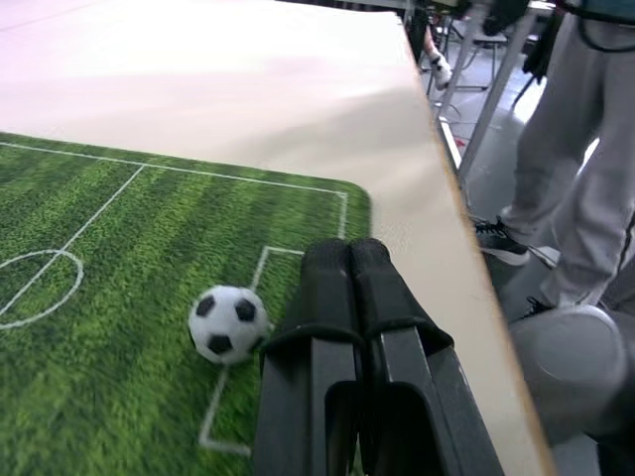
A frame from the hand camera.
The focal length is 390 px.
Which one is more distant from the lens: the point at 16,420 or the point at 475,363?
The point at 475,363
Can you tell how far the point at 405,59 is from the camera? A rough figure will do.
41 cm
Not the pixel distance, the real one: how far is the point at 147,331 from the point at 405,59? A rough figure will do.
39 cm
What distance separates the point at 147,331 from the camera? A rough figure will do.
12 cm
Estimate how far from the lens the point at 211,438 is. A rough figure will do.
10 cm
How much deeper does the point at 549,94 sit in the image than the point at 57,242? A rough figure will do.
76 cm
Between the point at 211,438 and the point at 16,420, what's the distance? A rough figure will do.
5 cm
